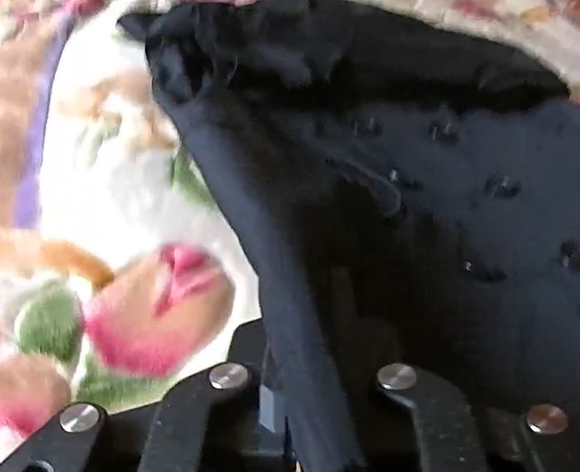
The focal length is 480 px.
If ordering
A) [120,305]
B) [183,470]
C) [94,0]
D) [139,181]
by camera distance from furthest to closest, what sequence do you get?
[94,0]
[139,181]
[120,305]
[183,470]

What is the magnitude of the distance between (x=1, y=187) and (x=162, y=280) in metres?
0.14

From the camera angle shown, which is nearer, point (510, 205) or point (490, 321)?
point (490, 321)

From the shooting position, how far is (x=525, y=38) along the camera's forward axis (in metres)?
0.74

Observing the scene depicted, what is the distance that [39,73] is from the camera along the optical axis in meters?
0.40

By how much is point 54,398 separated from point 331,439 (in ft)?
0.53

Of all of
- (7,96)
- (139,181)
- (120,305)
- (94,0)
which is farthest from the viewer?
(94,0)

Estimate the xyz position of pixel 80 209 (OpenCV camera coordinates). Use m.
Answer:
(-0.130, -0.014, 0.279)

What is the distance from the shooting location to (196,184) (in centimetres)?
31.4

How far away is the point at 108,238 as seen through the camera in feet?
0.87

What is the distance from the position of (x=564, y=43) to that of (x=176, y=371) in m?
0.93

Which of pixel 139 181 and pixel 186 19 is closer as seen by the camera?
pixel 139 181

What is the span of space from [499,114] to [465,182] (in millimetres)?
148

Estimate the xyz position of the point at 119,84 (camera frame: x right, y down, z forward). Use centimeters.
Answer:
(-15.4, -13.2, 39.8)

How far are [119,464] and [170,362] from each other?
0.470 ft

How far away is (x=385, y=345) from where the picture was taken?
9.4cm

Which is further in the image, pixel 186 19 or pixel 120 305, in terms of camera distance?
pixel 186 19

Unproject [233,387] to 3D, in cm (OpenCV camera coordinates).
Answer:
(-1.0, 2.7, 8.2)

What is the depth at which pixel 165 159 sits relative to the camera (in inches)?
12.96

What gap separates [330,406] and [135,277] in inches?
7.55

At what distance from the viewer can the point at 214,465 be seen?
0.07 m

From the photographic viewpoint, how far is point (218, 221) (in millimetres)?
291

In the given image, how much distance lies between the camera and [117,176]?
1.004 ft
